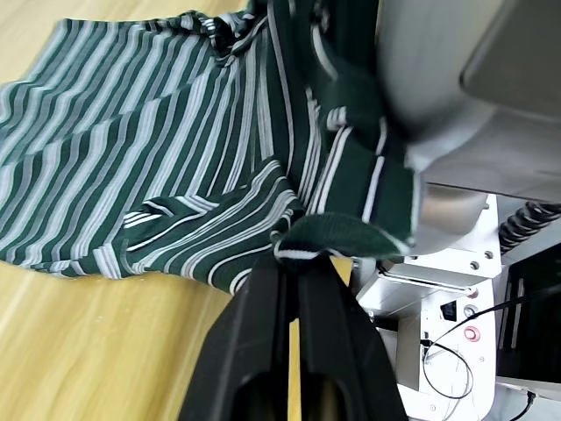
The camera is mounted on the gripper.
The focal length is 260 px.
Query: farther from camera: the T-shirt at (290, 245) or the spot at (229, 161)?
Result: spot at (229, 161)
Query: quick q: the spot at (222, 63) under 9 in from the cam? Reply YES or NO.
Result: NO
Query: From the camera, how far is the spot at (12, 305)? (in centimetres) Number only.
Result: 19.9
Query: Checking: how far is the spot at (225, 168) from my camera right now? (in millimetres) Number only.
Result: 229
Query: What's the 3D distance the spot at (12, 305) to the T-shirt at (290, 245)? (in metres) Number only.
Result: 0.249
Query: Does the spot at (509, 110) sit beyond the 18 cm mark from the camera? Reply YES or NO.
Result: NO
